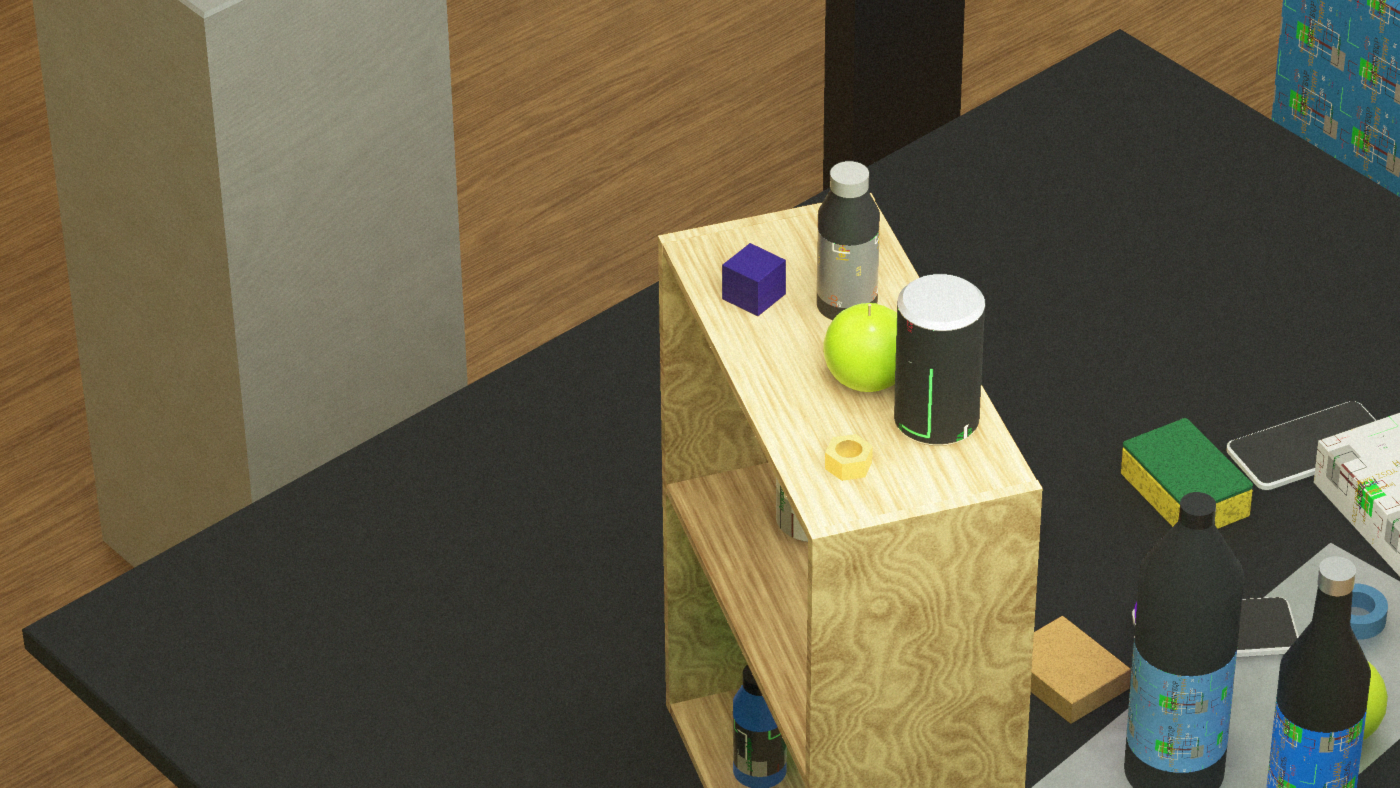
Question: Quick one: depth of the phone located at 1293,445?
Answer: 13.4 ft

Question: Estimate how far from the lens the bottle located at 1184,654 is.
Answer: 11.8 ft

Question: the depth at point 1084,521?
Answer: 13.1 ft

Question: Between the bottle located at 1184,654 and point 1084,521, how far is it?
Answer: 1.4 ft

Question: Give me the depth of point 745,655.
Answer: 11.4 ft

